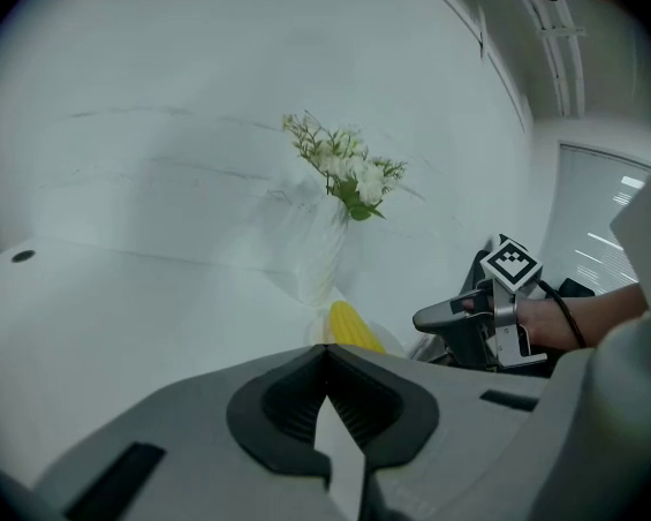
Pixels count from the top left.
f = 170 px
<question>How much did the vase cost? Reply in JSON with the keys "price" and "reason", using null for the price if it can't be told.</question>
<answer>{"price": null, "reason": "The photo doesn't show what the vase cost."}</answer>
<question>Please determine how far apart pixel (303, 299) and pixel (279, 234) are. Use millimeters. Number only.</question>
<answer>170</answer>
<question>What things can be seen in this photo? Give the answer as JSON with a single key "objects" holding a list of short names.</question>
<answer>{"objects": ["white vase", "white flowers", "yellow corn", "gripper in the foreground", "second hand-held device with a black and white square marker", "person's arm", "window with a blind", "white marbled wall", "white counter"]}</answer>
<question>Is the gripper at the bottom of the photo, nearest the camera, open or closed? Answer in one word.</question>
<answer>Closed</answer>
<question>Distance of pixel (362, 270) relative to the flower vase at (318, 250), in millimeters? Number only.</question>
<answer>284</answer>
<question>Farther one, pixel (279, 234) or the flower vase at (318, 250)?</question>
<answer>pixel (279, 234)</answer>
